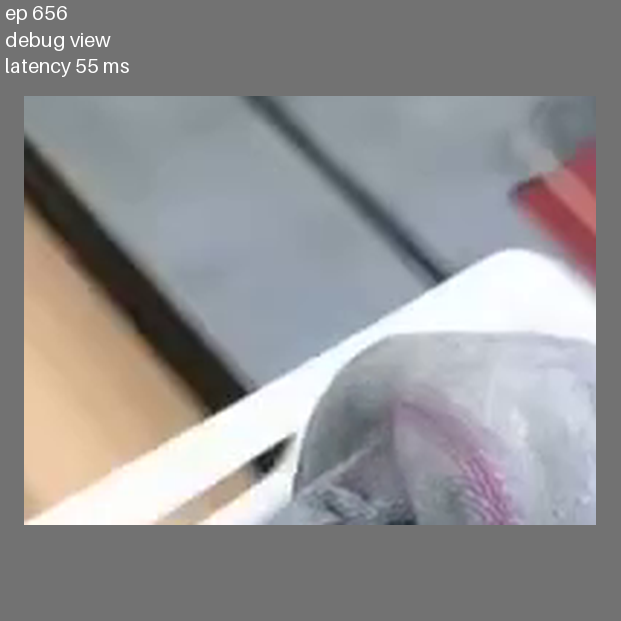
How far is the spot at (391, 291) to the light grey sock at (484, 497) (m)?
1.83
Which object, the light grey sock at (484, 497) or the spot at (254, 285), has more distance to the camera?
spot at (254, 285)
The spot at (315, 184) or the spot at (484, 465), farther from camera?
spot at (315, 184)
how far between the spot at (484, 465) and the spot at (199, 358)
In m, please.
0.44
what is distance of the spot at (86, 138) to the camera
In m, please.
1.90
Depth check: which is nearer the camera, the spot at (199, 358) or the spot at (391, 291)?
spot at (199, 358)
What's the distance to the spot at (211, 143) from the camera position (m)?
2.02
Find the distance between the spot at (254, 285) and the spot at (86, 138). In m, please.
0.44
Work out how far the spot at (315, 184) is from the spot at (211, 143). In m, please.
0.23
